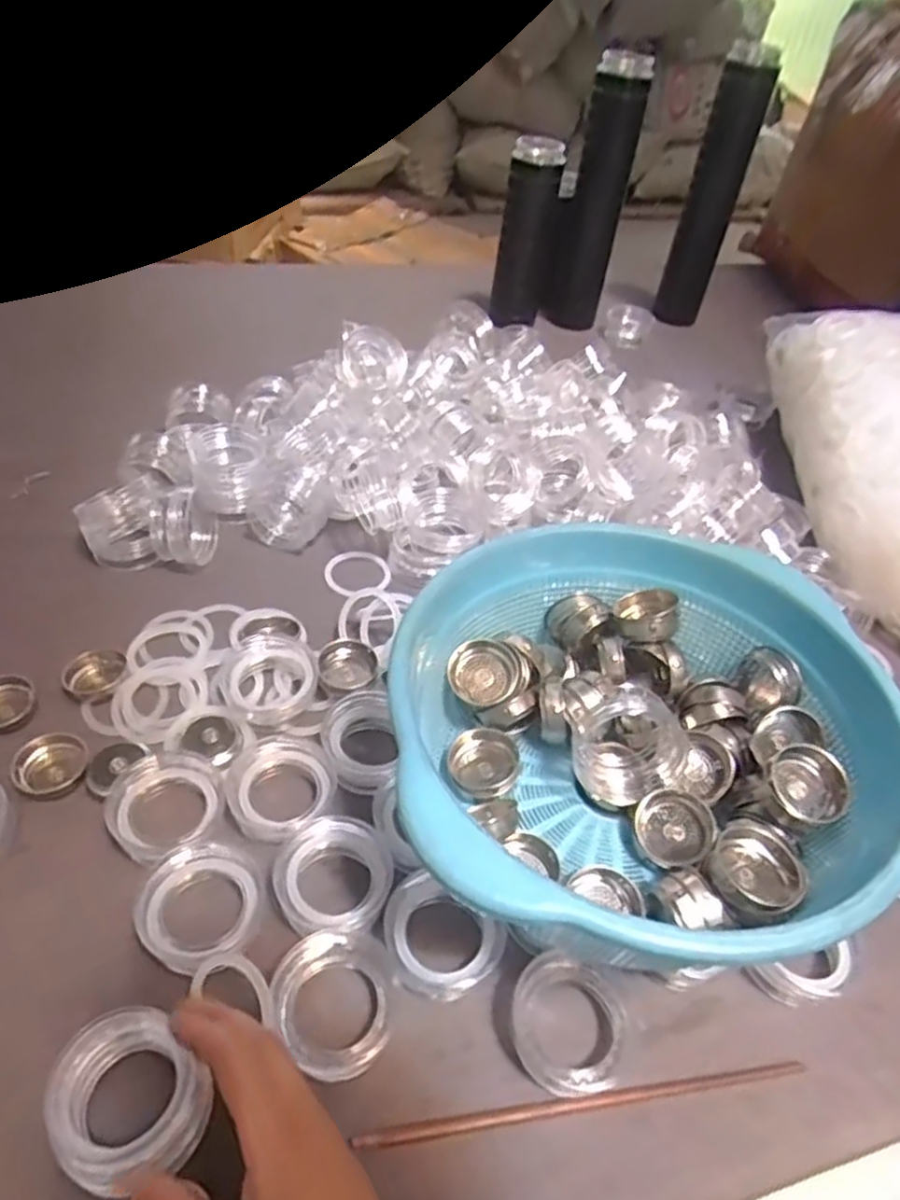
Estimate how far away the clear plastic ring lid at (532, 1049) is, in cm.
40.2
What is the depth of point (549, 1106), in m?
0.384
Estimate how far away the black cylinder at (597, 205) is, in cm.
99.2
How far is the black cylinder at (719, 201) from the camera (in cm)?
103.3
